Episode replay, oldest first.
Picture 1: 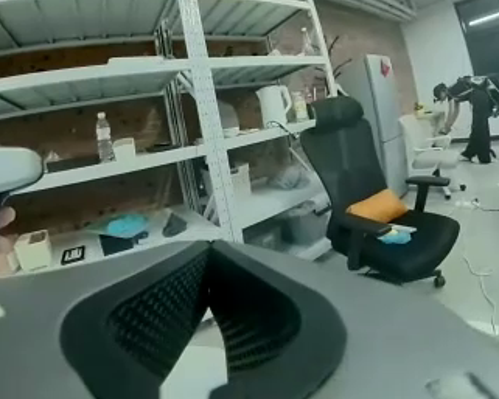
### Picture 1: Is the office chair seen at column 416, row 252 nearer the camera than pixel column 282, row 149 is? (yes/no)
yes

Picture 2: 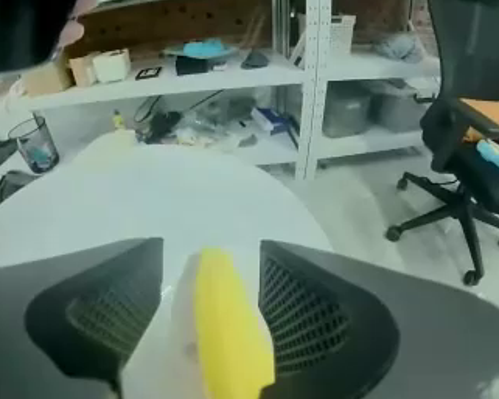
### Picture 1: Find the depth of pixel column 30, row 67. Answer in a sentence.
Pixel column 30, row 67 sits about 0.92 metres away.

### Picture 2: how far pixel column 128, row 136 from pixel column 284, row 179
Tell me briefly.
Around 0.83 metres.

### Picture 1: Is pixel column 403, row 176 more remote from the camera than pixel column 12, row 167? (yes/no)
yes

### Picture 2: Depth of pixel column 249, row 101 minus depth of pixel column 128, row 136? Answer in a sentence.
It's 0.45 metres farther away.

